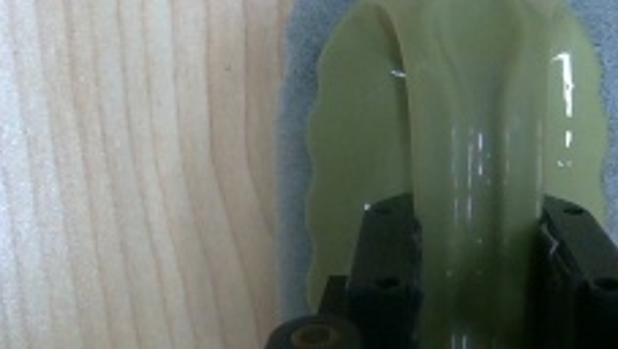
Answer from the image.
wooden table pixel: column 42, row 167
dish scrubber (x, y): column 464, row 58
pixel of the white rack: not in view
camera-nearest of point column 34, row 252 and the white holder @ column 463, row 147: not in this picture
